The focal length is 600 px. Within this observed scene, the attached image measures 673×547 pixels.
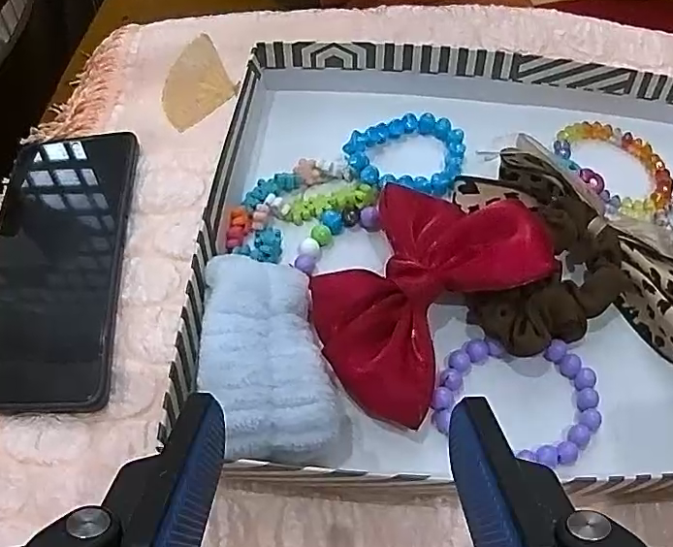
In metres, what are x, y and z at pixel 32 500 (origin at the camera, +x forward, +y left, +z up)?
(0.215, 0.127, -0.096)

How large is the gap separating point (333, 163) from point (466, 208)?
0.070 meters

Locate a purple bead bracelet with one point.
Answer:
(584,400)

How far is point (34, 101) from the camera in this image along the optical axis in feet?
1.696

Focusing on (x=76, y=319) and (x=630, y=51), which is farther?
(x=630, y=51)

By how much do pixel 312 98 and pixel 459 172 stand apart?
0.097m

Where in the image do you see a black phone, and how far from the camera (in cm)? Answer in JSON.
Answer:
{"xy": [51, 268], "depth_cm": 27.0}

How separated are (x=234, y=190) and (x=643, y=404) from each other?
0.215 meters

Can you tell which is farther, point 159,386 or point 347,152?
point 347,152

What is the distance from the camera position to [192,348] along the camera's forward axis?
0.747 feet

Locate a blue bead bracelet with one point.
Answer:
(405,151)

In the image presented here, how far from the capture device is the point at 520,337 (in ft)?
0.754

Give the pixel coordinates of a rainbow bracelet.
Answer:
(619, 166)

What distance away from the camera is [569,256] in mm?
253

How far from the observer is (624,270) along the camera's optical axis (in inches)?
9.90

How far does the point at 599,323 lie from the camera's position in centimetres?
25.7

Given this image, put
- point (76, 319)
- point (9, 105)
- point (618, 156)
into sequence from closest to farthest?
point (76, 319)
point (618, 156)
point (9, 105)

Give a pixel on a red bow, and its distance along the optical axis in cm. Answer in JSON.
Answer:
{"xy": [420, 277], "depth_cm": 23.9}

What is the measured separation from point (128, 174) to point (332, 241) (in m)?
0.116

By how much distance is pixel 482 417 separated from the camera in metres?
0.110

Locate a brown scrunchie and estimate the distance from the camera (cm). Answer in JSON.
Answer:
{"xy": [546, 297], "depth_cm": 23.2}

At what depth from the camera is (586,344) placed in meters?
0.251

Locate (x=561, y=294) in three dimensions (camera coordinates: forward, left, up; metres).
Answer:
(0.231, -0.091, -0.008)
